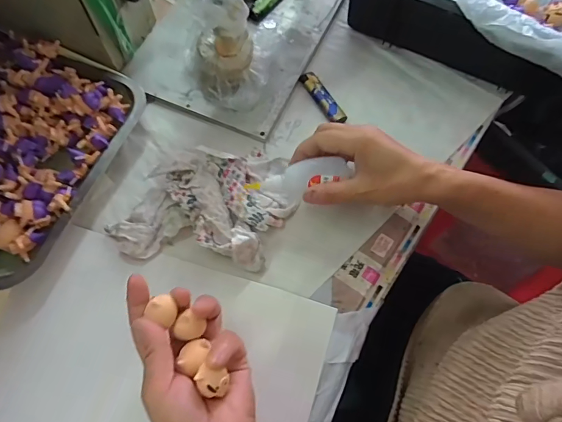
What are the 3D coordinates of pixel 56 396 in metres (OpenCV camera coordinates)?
(-0.203, 0.167, 0.365)

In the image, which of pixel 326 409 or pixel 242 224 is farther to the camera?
pixel 242 224

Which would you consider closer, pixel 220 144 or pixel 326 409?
pixel 326 409

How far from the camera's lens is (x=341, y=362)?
375 millimetres

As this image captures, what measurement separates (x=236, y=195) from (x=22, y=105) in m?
0.26

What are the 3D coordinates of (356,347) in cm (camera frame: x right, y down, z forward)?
(7.2, 13.0, 38.4)

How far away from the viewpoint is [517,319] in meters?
0.37

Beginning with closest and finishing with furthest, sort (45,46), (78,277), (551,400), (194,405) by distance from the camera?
(551,400)
(194,405)
(78,277)
(45,46)

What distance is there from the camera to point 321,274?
407 millimetres

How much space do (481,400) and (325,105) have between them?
338mm

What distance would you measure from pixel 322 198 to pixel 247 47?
205 millimetres

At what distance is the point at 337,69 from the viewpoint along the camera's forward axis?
1.666 ft

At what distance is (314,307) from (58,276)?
25.6 centimetres

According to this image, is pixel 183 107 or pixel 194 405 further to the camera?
pixel 183 107

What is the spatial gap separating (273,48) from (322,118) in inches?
4.20

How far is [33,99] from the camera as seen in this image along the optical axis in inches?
16.76

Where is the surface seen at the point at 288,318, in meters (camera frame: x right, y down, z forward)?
(0.007, 0.103, 0.388)

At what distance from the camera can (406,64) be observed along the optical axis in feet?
1.67

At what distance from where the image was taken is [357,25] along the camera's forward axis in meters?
0.52

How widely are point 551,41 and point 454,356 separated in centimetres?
31.7

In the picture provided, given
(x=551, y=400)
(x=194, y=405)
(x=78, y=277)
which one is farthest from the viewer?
(x=78, y=277)

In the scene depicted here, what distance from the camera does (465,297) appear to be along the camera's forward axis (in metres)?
0.49

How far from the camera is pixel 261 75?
1.553 ft
